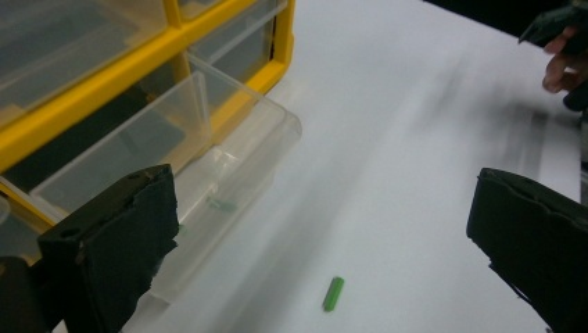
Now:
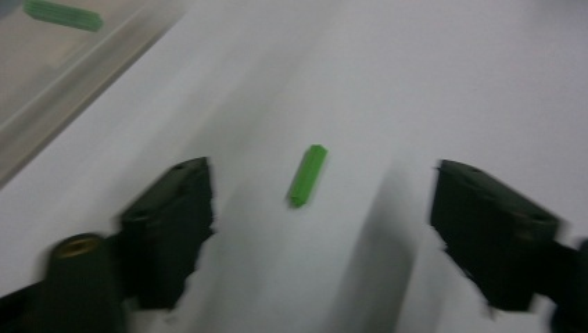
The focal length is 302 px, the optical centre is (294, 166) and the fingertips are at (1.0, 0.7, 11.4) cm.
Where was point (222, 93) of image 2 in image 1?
[289, 240]
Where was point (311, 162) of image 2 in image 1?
[336, 287]
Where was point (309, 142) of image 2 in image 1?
[334, 273]
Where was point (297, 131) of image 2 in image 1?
[327, 264]
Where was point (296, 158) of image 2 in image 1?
[327, 282]
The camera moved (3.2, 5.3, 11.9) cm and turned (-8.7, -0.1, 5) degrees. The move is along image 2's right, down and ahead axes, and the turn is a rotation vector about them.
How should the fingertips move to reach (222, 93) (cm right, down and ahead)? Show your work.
Match in image 1: (289, 240)
Lens distortion: small
With the camera's turn undone = (289, 240) rotated by (8.7, 0.1, -5) degrees = (294, 193)
Parallax in y = 193 - 93 = 100 px
Pixels from centre = 193 - 166 = 27 px
Depth = (focal length * move down - pixels from centre * move ahead) / parallax = (302 * 5.3 - 27 * 11.9) / 100 = (1600.6 - 321.3) / 100 = 1279.3 / 100 = 12.8 cm
Right of the camera = (x - centre x) * depth / focal length = (222 - 294) * 12.8 / 302 = -3.1 cm
Down from the camera = (y - centre y) * depth / focal length = (93 - 166) * 12.8 / 302 = -3.1 cm
Offset = (right, down, depth) - fingertips = (-3.1, -3.1, 12.8) - (1.0, 0.7, 11.4) = (-4.1, -3.8, 1.4) cm
Between the fingers? no
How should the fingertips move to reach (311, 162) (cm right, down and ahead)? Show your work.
Match in image 1: (336, 287)
Lens distortion: small
With the camera's turn undone = (336, 287) rotated by (8.7, 0.1, -5) degrees = (343, 233)
Parallax in y = 233 - 162 = 71 px
Pixels from centre = 233 - 166 = 67 px
Depth = (focal length * move down - pixels from centre * move ahead) / parallax = (302 * 5.3 - 67 * 11.9) / 71 = (1600.6 - 797.3) / 71 = 803.3 / 71 = 11.3 cm
Right of the camera = (x - centre x) * depth / focal length = (311 - 294) * 11.3 / 302 = 0.6 cm
Down from the camera = (y - centre y) * depth / focal length = (162 - 166) * 11.3 / 302 = -0.1 cm
Offset = (right, down, depth) - fingertips = (0.6, -0.1, 11.3) - (1.0, 0.7, 11.4) = (-0.4, -0.8, -0.1) cm
Between the fingers? yes
